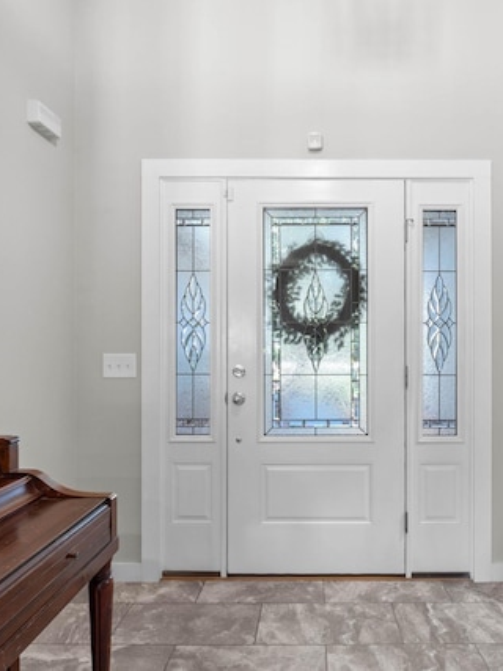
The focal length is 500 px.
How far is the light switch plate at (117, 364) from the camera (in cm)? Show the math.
Edge pixels: (102, 365), (136, 365)
Physical span: about 18.0 cm
Span in pixels = 136 - 102 = 34 px
Distance = focal length * physical span / span in pixels = 500 * 18.0 / 34 = 264.7 cm
